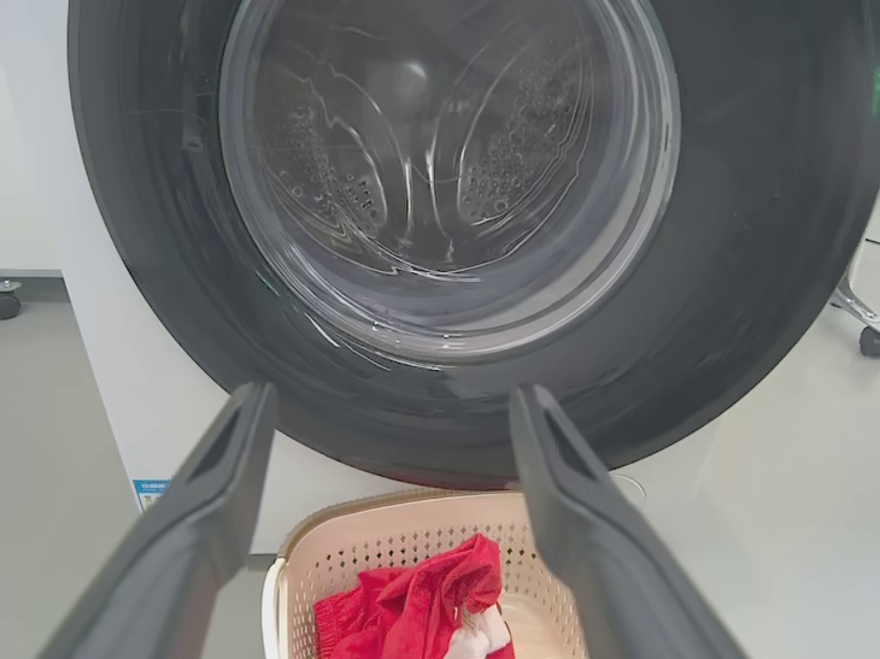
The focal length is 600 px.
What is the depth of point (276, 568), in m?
0.467
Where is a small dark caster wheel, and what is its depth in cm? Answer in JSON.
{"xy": [876, 342], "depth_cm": 106.3}
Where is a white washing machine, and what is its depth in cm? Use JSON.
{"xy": [458, 125], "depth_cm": 47.1}
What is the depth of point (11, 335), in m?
1.109
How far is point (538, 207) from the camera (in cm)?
49.3
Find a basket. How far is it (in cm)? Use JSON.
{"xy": [379, 533], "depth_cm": 56.6}
